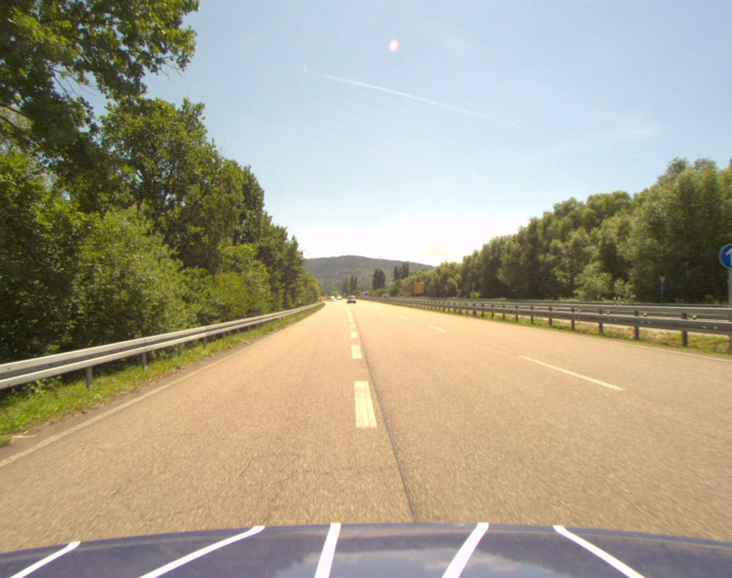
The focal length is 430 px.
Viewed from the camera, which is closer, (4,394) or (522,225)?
(4,394)

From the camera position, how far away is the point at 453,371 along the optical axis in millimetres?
9335

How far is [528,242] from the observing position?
67895 millimetres

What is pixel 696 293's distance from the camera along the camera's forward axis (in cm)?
4068

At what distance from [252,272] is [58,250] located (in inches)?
629

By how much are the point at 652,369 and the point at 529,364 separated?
2278 millimetres

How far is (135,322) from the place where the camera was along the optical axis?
11.4 meters

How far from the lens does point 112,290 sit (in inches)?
402

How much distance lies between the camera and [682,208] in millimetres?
41554

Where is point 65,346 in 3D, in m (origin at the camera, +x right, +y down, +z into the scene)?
(-6.77, 1.28, 9.21)

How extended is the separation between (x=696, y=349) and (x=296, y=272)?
138 ft

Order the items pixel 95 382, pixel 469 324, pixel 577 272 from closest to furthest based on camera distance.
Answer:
pixel 95 382, pixel 469 324, pixel 577 272

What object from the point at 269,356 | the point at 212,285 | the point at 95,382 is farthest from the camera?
the point at 212,285

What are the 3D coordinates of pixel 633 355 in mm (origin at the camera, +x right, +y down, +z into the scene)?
(6605, 1672, 11307)

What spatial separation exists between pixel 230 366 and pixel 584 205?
215 feet

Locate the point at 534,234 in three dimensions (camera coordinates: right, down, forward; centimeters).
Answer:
(2289, -743, 6238)

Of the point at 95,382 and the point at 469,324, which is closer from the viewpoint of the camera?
the point at 95,382

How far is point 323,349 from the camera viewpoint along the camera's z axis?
14163mm

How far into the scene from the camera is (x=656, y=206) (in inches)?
1665

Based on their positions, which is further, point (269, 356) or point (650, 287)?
point (650, 287)

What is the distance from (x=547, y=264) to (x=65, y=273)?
5773 cm

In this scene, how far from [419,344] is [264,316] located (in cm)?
1370

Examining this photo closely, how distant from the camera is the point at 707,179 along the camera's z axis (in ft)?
132
